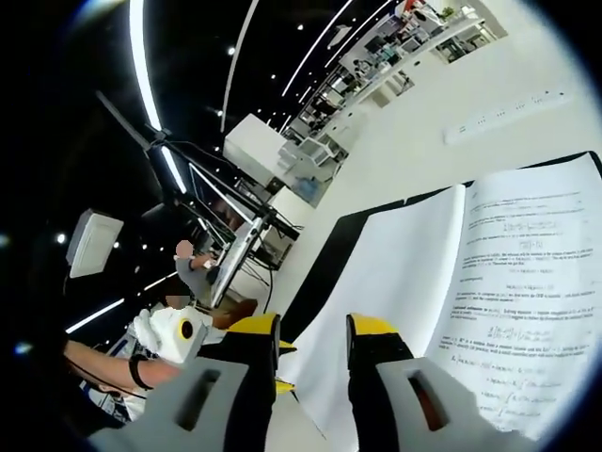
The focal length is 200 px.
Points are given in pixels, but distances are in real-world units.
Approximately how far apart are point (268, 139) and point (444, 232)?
4.733 meters

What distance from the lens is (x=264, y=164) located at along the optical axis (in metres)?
4.149

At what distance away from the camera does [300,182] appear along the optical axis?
4.116 metres

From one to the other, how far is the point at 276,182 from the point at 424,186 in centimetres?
436.0

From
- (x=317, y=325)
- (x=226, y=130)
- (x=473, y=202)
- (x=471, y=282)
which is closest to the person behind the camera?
(x=471, y=282)

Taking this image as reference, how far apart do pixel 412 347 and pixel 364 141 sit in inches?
27.68

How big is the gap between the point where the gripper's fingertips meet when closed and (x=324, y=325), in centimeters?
14.2

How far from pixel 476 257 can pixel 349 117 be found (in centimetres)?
257.7

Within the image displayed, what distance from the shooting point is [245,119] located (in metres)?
4.212

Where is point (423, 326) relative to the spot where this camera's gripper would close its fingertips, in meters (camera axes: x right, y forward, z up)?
(0.091, 0.005, -0.018)

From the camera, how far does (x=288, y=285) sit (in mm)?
440

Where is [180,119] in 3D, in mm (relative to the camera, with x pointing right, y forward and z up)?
(-2196, 2458, 1889)

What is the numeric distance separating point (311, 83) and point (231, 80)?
2909 millimetres

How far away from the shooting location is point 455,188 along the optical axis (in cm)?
17.9

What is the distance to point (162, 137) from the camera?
50.6 centimetres

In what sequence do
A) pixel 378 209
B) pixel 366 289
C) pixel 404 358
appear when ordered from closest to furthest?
pixel 404 358, pixel 366 289, pixel 378 209

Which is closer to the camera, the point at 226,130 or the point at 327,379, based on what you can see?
the point at 327,379

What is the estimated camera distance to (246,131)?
4148mm

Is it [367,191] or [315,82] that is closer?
[367,191]

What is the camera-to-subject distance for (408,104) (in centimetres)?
52.4

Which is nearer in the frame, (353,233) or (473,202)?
(473,202)

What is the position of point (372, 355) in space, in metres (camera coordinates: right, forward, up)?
(0.027, 0.068, -0.052)

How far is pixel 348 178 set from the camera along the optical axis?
1.841ft

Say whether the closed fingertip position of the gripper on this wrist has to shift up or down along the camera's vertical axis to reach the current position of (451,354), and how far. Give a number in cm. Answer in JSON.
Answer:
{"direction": "down", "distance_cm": 2.7}

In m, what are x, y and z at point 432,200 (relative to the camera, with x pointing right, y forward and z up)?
(0.154, 0.213, 0.038)

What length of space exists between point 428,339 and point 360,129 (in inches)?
102.85

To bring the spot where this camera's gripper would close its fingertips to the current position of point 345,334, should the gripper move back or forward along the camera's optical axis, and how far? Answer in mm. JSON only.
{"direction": "forward", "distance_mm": 80}
